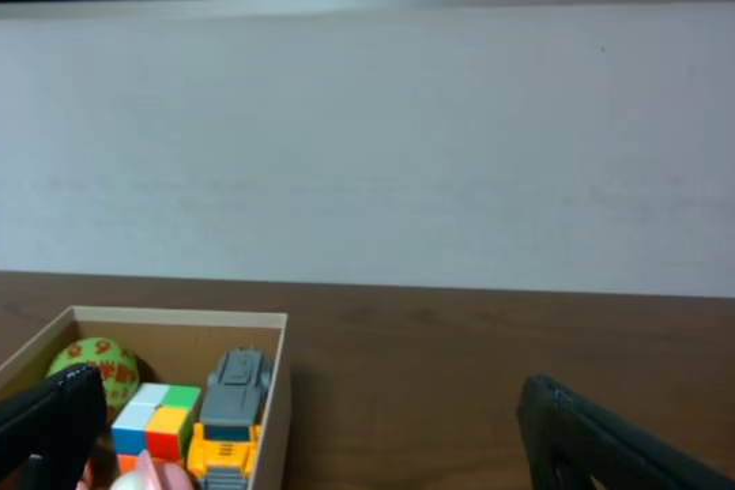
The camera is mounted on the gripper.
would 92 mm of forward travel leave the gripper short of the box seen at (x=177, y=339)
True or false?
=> True.
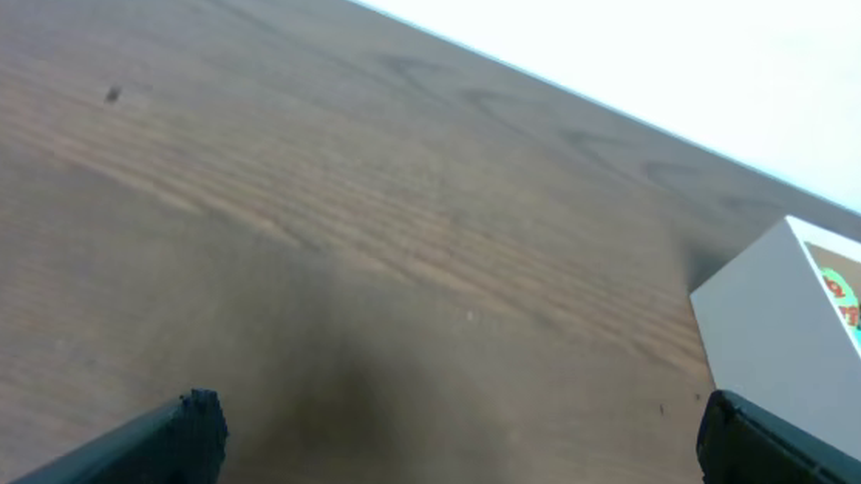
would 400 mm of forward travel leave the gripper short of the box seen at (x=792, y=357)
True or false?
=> False.
